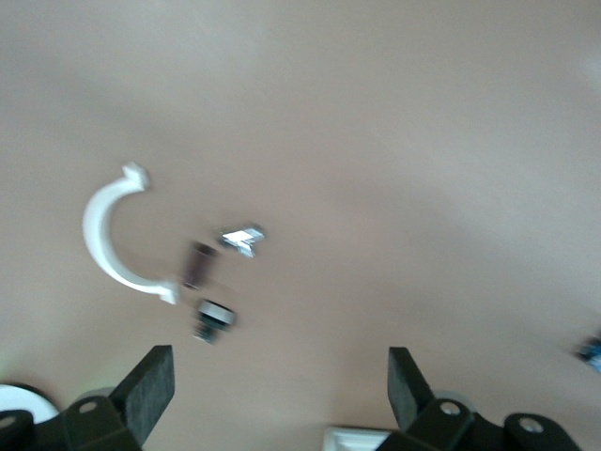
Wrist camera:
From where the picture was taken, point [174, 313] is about 22 in away.
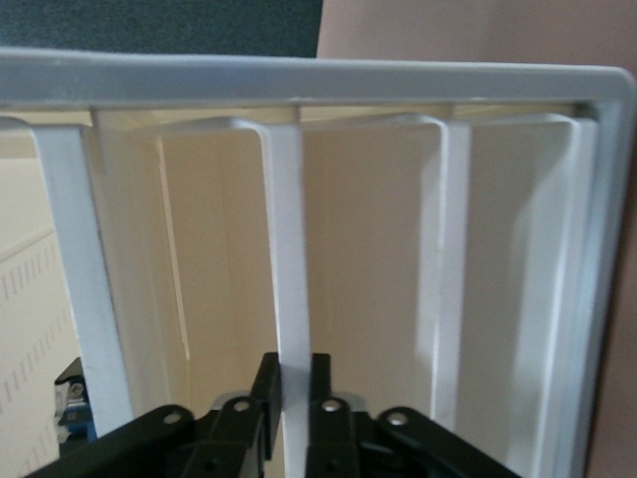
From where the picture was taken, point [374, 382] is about 9 in away.
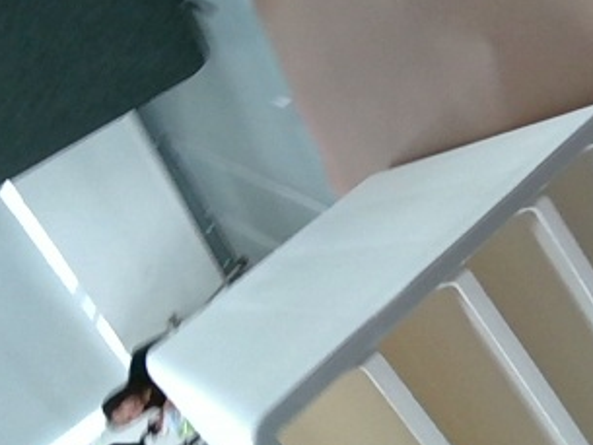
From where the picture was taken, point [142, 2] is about 114 in away.
